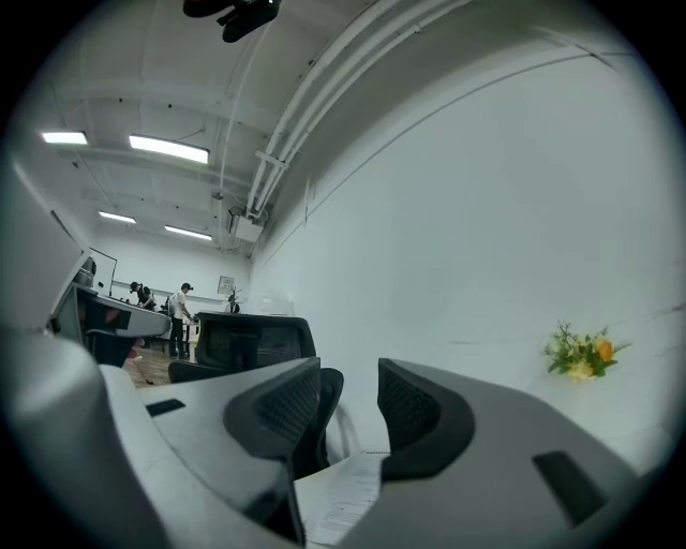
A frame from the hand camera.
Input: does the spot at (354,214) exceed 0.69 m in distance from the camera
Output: Yes
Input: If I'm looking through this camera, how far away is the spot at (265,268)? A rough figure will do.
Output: Depth: 2.8 m.
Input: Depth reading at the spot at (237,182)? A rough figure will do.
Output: Somewhere near 2.5 m.
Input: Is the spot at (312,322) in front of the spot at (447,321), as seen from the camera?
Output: No
